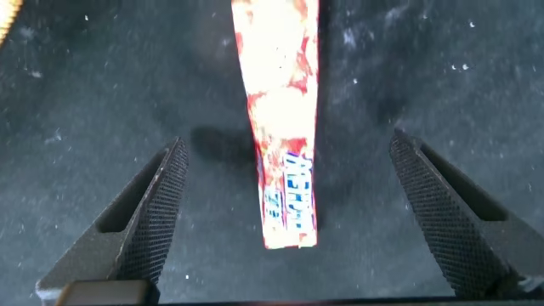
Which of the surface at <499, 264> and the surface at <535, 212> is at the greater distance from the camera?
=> The surface at <535, 212>
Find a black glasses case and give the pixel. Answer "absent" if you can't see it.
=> absent
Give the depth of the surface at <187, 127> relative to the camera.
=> About 132 millimeters
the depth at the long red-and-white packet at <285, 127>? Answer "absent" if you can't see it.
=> About 113 millimeters
